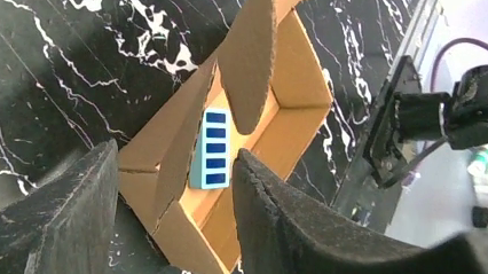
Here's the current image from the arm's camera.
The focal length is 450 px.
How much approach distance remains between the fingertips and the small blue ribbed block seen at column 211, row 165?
3.5 in
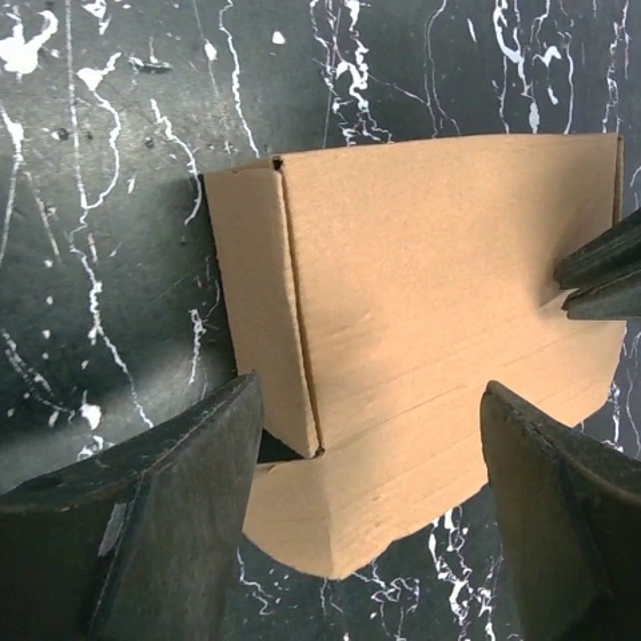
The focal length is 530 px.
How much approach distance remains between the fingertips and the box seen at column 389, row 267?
1.7 in
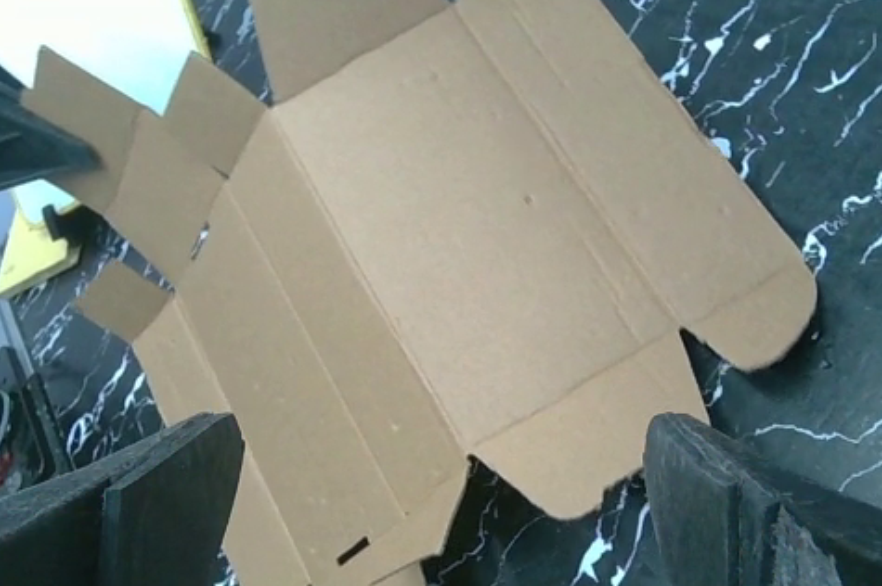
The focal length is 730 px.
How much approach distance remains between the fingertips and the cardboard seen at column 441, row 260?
5.0 in
